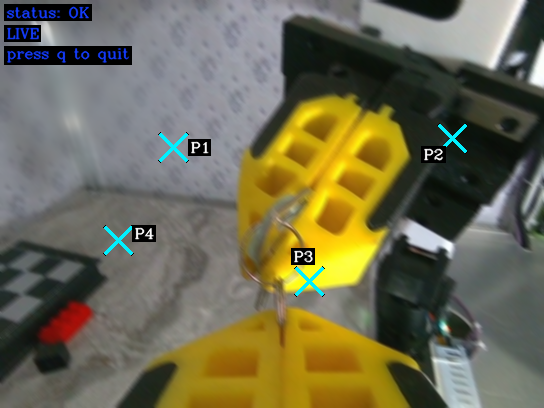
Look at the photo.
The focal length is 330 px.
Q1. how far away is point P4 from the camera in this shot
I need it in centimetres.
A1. Estimated at 66.7 centimeters.

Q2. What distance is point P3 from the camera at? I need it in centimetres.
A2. About 10.3 centimeters.

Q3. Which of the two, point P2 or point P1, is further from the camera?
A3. Point P1.

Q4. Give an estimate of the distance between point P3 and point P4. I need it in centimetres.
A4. approx 65.4 centimeters

